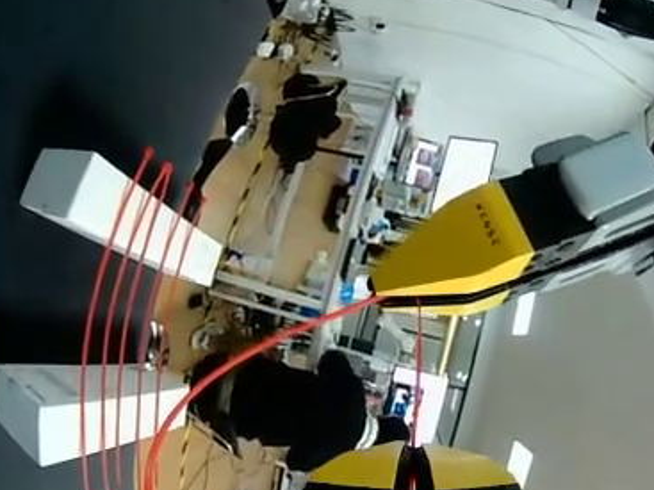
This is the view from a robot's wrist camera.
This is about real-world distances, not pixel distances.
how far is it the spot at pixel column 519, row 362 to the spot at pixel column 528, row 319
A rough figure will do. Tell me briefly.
approx 0.5 m
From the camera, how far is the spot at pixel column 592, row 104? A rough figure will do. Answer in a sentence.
Its depth is about 2.4 m.
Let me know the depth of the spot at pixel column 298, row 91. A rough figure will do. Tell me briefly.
1.8 m or so.
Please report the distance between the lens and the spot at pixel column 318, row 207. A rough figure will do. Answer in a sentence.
The depth is 3.8 m.
